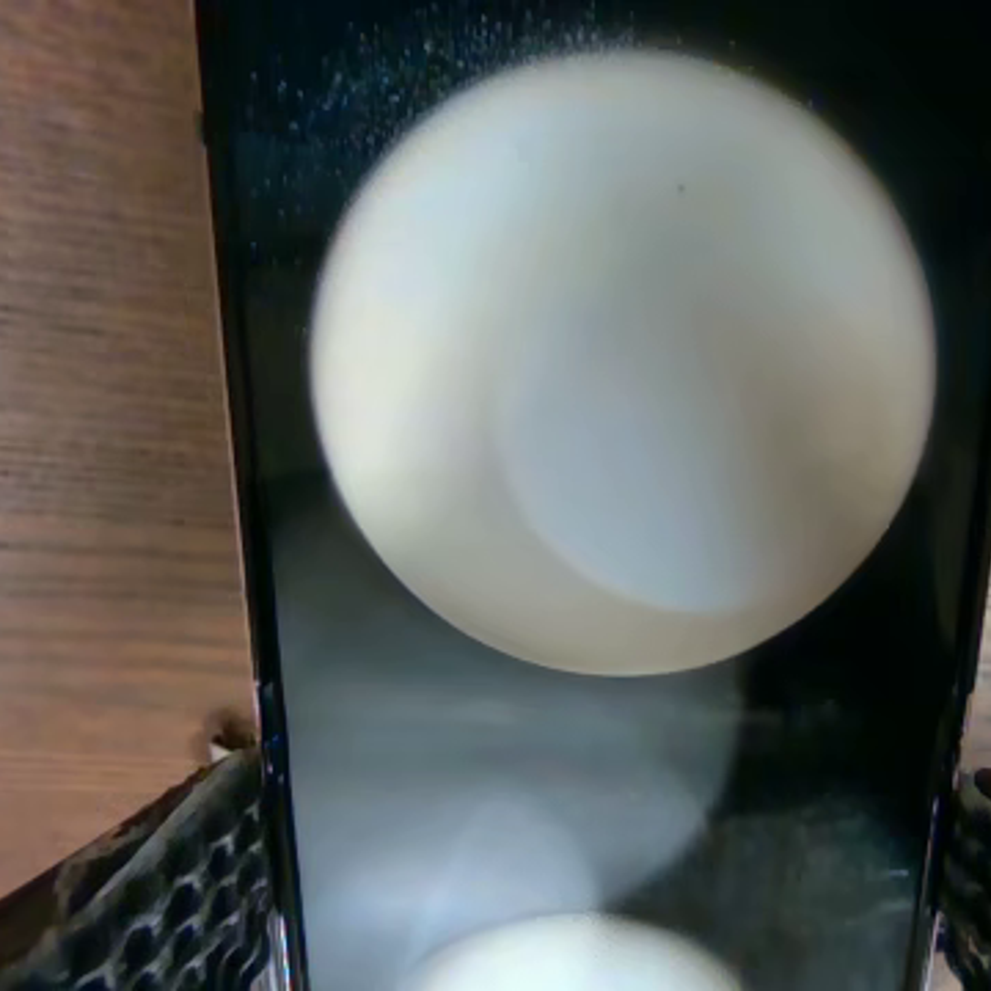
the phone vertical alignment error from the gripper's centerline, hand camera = 0.008m up
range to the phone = 0.086m
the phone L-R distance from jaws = 0.009m to the right
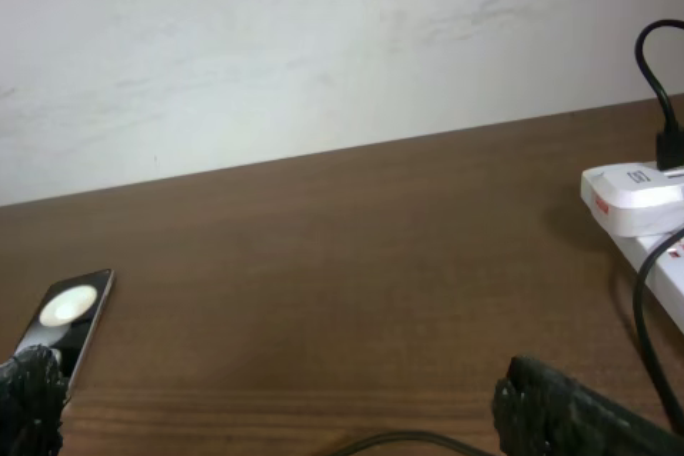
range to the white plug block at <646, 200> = 0.302m
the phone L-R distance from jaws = 0.203m to the left
